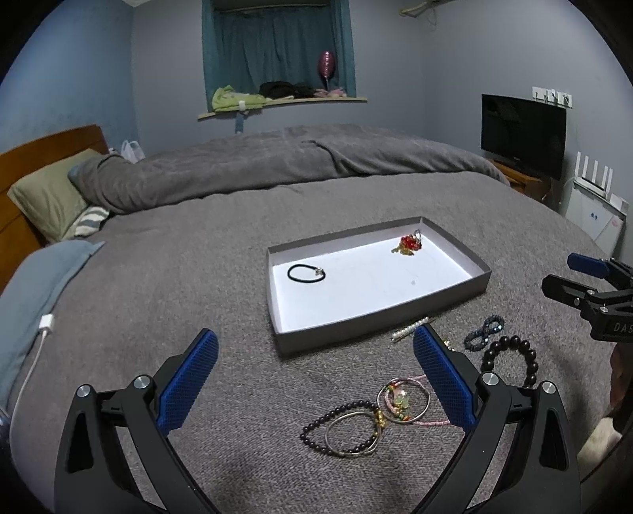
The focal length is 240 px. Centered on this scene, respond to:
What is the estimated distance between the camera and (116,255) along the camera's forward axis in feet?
1.60

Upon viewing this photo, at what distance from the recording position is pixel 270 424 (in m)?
0.18

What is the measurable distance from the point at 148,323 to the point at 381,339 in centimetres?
33.1

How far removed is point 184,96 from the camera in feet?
5.36

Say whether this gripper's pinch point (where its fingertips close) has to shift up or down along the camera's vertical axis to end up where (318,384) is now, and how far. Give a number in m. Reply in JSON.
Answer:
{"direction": "down", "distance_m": 0.087}

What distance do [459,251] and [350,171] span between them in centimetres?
53.7

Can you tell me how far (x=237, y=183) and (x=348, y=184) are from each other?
1.204 feet

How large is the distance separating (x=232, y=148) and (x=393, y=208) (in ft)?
2.88

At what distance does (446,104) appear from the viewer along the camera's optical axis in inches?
67.58

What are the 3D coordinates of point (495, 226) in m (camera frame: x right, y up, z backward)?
(0.408, 0.080, -0.445)

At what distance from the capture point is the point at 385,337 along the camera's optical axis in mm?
257

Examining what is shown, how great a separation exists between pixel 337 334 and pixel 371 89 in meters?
2.54

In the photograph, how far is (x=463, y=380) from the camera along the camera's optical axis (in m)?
0.06

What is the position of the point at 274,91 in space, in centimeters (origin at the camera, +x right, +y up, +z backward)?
(-40.0, 159.7, -187.4)

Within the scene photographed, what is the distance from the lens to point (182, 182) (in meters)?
0.75

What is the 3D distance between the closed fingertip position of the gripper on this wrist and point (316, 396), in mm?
121

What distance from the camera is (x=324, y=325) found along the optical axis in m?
0.24

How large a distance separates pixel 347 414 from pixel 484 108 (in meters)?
1.99

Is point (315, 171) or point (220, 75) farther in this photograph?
point (220, 75)

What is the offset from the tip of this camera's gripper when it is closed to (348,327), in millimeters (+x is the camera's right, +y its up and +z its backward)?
(33, -35, -117)

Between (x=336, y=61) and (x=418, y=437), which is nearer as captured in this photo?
(x=418, y=437)

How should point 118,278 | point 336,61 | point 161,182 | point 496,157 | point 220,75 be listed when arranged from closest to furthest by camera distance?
point 118,278
point 161,182
point 496,157
point 220,75
point 336,61

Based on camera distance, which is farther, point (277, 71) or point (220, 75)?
point (277, 71)

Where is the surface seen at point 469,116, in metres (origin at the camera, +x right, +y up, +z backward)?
(1.285, 1.220, -1.485)

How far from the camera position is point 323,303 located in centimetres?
32.1

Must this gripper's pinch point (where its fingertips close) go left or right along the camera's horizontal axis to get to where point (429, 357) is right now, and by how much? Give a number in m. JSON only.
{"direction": "right", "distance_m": 0.048}

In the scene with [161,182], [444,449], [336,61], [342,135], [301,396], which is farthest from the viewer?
[336,61]
